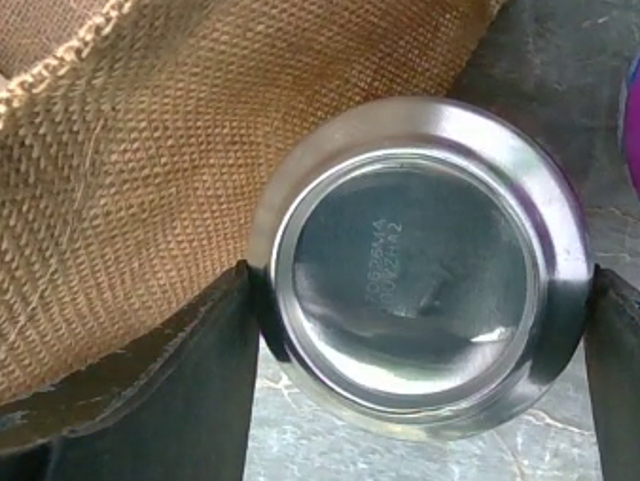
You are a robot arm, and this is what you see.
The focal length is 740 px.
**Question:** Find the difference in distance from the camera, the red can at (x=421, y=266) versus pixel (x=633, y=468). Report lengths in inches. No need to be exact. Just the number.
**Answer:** 1

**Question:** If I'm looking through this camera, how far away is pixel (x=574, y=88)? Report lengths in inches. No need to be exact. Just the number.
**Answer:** 9

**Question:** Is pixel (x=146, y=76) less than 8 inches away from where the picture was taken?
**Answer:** yes

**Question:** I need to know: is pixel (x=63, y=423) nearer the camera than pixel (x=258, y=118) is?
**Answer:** yes

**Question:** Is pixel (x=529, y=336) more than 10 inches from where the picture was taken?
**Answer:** no

